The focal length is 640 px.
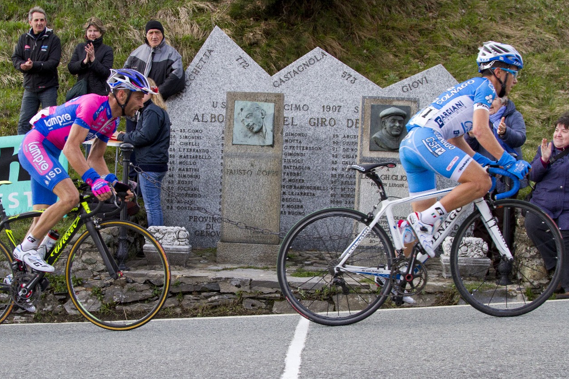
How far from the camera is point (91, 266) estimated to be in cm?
606

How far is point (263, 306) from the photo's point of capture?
7.20 m

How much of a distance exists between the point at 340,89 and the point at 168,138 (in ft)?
9.53

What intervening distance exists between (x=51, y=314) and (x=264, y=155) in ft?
10.6

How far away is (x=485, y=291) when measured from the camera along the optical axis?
207 inches

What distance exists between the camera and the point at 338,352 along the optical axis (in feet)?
14.0

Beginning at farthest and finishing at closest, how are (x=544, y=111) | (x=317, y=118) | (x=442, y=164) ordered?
1. (x=544, y=111)
2. (x=317, y=118)
3. (x=442, y=164)

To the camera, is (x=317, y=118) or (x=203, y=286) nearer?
(x=203, y=286)

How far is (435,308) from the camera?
6.09 meters

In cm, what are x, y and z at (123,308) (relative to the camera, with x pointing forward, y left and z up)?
(696, 175, -129)

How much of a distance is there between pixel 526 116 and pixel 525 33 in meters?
4.55

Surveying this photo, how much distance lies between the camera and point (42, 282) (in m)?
5.47

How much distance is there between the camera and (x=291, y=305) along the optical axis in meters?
5.05

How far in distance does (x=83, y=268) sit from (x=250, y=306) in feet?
6.53

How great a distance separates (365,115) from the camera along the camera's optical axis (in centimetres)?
892

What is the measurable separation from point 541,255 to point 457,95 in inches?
56.4

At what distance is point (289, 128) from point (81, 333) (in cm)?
536

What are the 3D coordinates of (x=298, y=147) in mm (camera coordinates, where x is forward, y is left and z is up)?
(9914, -210, 640)

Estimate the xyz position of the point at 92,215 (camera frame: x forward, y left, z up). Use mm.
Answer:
(5337, 1604, -220)

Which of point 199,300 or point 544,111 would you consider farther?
point 544,111

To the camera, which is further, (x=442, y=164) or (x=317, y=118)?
(x=317, y=118)

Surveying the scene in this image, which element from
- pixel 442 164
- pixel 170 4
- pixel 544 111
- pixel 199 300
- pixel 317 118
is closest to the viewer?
pixel 442 164

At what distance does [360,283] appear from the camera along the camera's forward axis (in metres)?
5.09
